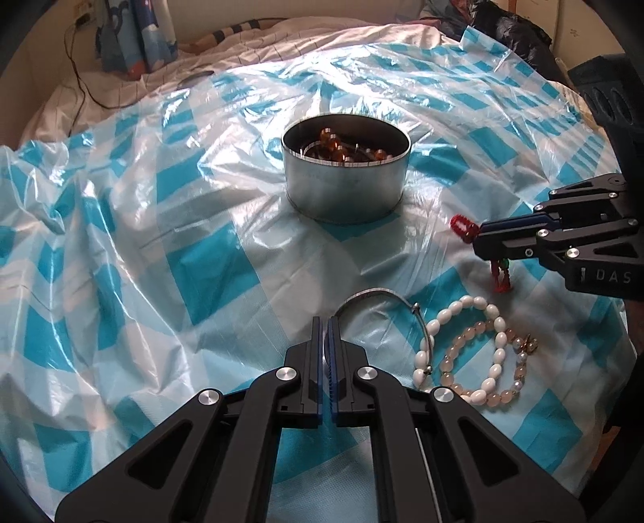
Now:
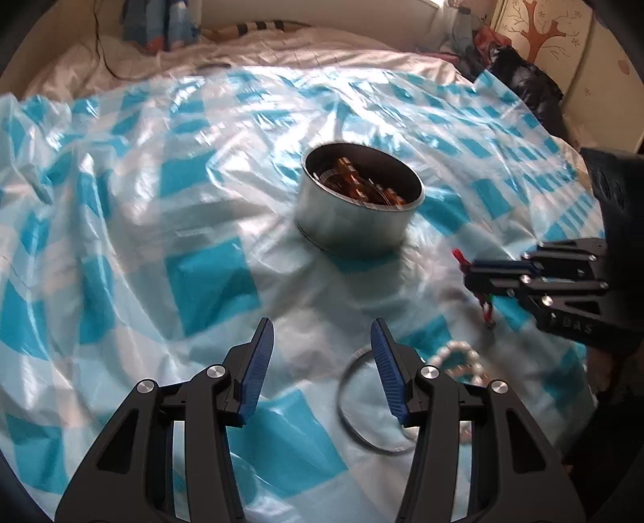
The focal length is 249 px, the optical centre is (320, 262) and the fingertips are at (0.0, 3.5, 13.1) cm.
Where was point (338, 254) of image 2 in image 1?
[333, 222]
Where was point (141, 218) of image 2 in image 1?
[141, 223]
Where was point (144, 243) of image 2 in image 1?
[146, 245]
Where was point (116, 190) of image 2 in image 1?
[116, 204]
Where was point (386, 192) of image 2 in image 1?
[375, 153]
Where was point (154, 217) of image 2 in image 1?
[152, 220]
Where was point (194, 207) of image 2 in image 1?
[187, 204]
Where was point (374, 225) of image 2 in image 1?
[360, 184]
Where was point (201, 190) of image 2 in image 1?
[194, 187]
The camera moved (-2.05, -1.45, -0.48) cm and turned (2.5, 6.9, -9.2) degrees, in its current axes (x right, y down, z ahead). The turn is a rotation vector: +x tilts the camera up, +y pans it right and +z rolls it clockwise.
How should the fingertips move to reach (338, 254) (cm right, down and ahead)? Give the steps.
Match in image 1: (333, 222)
Lens distortion: small
Corrected for the turn = (333, 222) rotated by (-2.5, -6.9, 9.2) degrees = (308, 233)
Parallax in x = 308 − 338 = -30 px
Pixels from centre = 308 − 320 = -12 px
Depth = (focal length × move right − pixels from centre × move ahead) ÷ parallax = (249 × (-2.05) − (-12) × (-0.48)) ÷ (-30) = (-510.45 − 5.76) ÷ (-30) = -516.21 ÷ (-30) = 17.2 cm
Right of the camera = (x − centre x) × depth ÷ focal length = (338 − 320) × 17.2 ÷ 249 = 1.2 cm
Down from the camera = (y − centre y) × depth ÷ focal length = (254 − 262) × 17.2 ÷ 249 = -0.6 cm
Offset = (right, down, depth) − fingertips = (1.2, -0.6, 17.2) − (0.0, 3.5, 13.1) = (1.2, -4.1, 4.1) cm
Is that point where the fingertips would close? no
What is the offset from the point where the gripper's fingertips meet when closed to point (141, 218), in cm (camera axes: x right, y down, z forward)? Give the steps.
Match in image 1: (141, 223)
Lens distortion: too large to triangulate
Estimated depth ≈ 14.8 cm
Right of the camera ≈ -13.3 cm
Down from the camera ≈ -3.3 cm
Offset = (right, down, depth) − fingertips = (-13.3, -3.3, 14.8) − (0.0, 3.5, 13.1) = (-13.3, -6.8, 1.7) cm
Is that point where the fingertips would close? no
